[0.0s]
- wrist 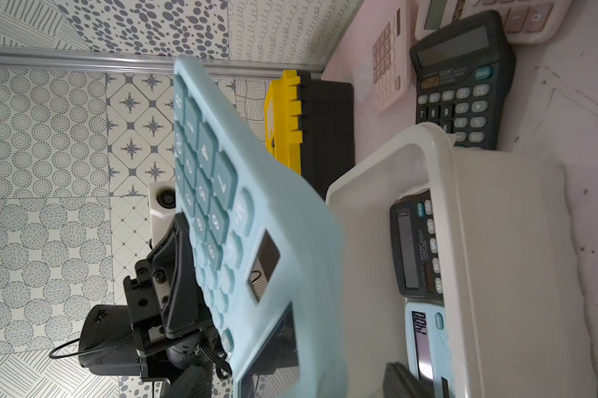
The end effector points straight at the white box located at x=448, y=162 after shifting 10cm to the right and 5cm up.
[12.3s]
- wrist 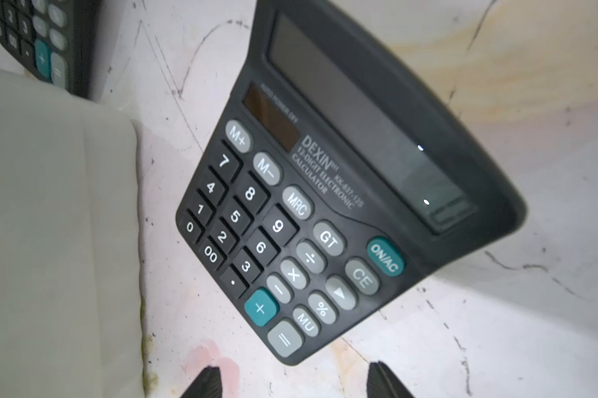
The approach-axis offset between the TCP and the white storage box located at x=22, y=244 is 5cm.
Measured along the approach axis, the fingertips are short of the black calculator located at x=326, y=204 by 5cm.
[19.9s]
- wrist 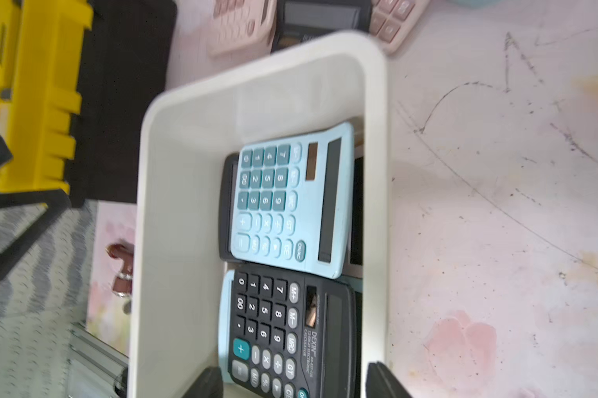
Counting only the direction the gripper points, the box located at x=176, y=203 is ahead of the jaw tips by 18cm.
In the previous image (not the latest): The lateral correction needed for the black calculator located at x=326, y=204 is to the right.
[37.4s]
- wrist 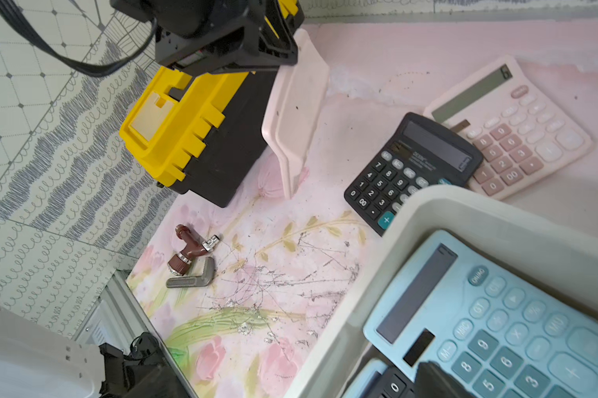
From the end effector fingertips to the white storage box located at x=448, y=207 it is 19cm.
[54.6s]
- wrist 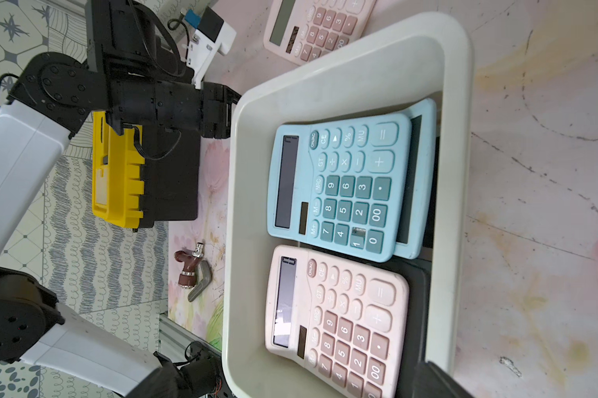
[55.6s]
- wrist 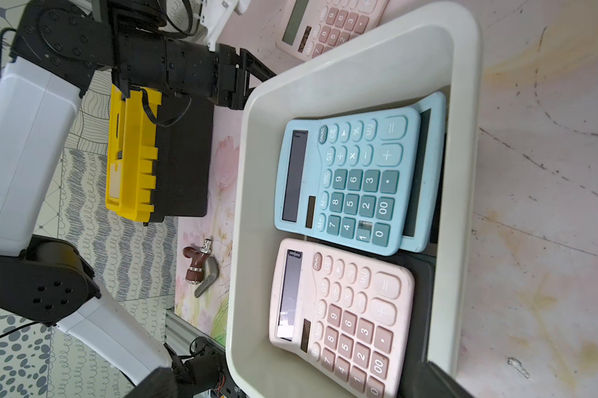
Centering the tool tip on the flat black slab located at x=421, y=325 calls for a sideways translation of 10cm to the right.
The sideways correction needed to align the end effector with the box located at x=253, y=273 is 5cm to the left.
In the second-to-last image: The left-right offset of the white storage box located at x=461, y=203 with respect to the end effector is 9cm to the right.
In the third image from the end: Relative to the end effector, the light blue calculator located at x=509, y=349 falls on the right.
